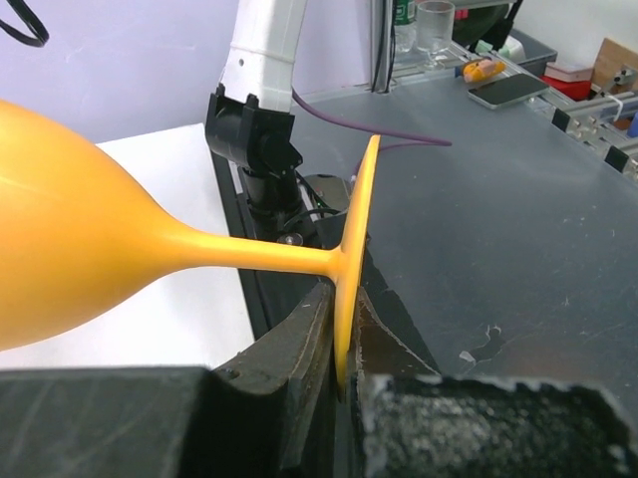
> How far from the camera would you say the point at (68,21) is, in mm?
roughly 638 millimeters
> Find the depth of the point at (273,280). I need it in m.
roughly 0.473 meters
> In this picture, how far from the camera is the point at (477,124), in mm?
roughly 677 millimeters
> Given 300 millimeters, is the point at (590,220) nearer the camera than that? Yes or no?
no
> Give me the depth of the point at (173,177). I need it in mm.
roughly 632 millimeters
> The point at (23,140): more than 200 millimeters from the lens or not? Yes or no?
no
